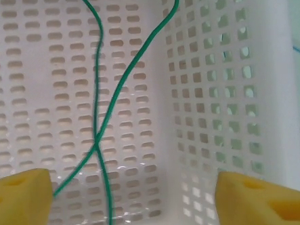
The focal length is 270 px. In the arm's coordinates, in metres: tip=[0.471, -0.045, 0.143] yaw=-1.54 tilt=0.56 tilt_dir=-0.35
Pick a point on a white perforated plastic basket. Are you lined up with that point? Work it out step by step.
White perforated plastic basket: at (224, 91)
Going straight down, the gripper lands at: (99, 138)
Error right in the picture ≈ 0.067 m
Error up in the picture ≈ 0.035 m
Picture right, in the arm's axes = (cos(yaw), sin(yaw)) = (cos(-1.54), sin(-1.54)) = (0.031, -1.000)
Picture up, in the arm's axes = (-sin(yaw), cos(yaw)) = (1.000, 0.031)
Move = error right × picture right + error up × picture up = 0.067 × (0.031, -1.000) + 0.035 × (1.000, 0.031) = (0.037, -0.066) m
New position = tip + move = (0.471, -0.045) + (0.037, -0.066) = (0.508, -0.111) m
Distance to move = √(0.037² + (-0.066)²) = 0.076 m
Lined up (within 0.02 m)? 0.076 ≥ 0.02, so no
